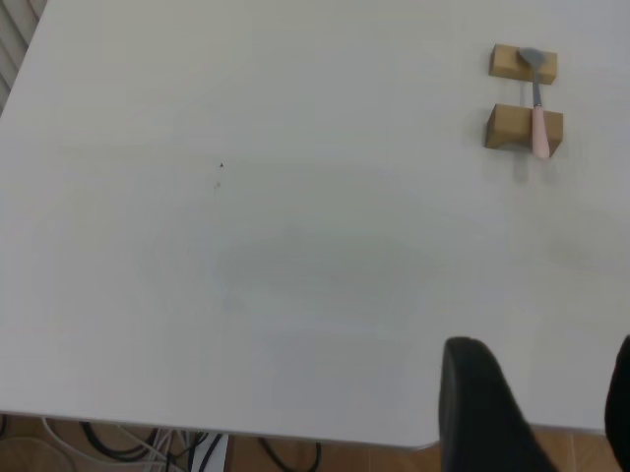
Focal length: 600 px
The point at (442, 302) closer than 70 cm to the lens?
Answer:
Yes
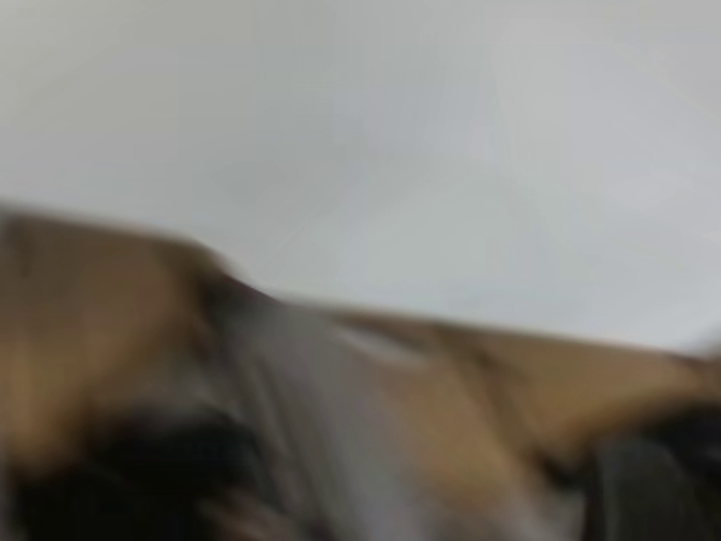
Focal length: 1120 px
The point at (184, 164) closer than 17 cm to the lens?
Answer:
No
